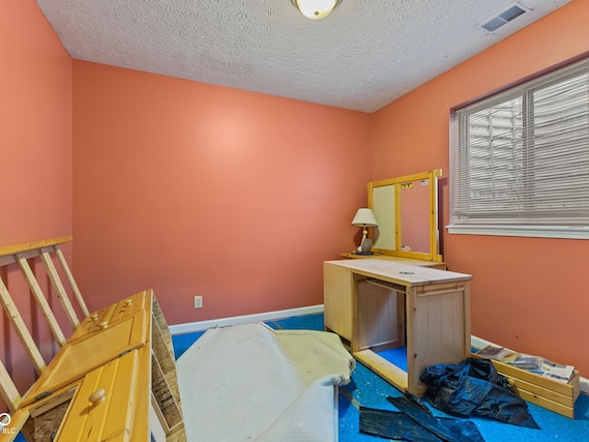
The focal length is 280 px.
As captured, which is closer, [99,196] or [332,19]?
[332,19]

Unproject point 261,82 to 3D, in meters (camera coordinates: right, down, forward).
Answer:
(-0.34, -1.44, 2.93)

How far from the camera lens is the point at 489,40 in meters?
2.24

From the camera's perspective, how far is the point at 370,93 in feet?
10.4

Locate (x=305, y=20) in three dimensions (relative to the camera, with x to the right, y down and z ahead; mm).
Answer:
(84, -1448, 2031)

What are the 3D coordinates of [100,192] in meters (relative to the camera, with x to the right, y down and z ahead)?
(-1.77, -0.26, 2.61)

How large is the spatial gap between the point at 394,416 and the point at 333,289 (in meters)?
1.14

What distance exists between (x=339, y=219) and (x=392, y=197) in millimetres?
717

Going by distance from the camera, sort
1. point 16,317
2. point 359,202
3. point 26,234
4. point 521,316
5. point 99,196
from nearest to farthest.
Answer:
point 16,317, point 26,234, point 521,316, point 99,196, point 359,202

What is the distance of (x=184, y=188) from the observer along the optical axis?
2888mm

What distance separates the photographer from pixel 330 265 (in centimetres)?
267

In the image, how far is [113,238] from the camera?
2.65 metres

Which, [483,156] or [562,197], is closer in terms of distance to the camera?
[562,197]

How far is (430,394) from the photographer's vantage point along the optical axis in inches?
67.7

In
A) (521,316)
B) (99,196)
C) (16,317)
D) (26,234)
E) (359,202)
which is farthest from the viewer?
(359,202)

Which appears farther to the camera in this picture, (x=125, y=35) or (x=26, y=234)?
(x=125, y=35)

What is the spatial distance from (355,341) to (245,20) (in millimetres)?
2607

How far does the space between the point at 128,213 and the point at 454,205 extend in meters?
3.11

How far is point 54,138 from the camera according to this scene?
2170 mm

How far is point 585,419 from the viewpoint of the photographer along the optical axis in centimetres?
152

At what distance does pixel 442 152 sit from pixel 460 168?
0.24 m

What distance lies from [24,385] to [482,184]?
3.55 metres

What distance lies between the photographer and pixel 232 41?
7.44ft
